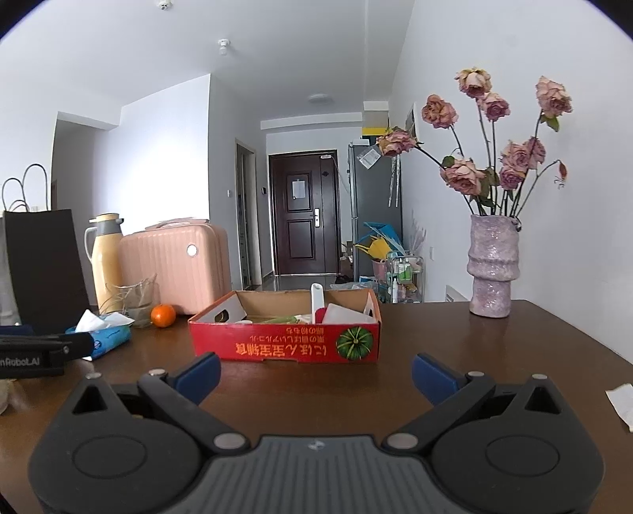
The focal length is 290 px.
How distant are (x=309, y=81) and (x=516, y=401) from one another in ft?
12.58

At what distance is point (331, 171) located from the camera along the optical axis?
185.35 inches

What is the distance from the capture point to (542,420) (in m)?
0.05

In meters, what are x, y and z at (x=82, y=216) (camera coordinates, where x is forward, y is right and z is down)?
(2.998, -3.221, -0.947)

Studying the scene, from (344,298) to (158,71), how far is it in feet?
10.54

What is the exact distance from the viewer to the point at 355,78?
2.87 metres

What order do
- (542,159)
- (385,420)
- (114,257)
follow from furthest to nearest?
(114,257), (542,159), (385,420)

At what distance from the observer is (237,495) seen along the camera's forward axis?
4.0 centimetres

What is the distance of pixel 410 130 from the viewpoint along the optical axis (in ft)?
6.99

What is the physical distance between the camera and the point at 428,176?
191.2 cm

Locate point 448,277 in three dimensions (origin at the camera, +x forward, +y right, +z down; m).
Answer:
(1.604, 0.761, -0.050)

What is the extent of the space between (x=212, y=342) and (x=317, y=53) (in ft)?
9.97

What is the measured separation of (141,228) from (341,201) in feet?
10.39

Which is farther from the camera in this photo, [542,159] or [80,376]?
[542,159]

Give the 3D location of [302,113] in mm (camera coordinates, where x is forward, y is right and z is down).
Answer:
(4109, -234, -2737)

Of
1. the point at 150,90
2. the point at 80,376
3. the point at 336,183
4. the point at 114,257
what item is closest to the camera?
the point at 80,376

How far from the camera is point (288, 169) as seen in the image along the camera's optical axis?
4777 millimetres

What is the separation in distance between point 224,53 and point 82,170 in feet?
8.60

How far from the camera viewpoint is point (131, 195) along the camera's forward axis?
2.86m

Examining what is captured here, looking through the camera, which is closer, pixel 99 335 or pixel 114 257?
pixel 99 335

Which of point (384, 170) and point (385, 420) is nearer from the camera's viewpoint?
point (385, 420)

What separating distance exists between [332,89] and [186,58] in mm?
1901

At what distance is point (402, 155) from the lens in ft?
9.14
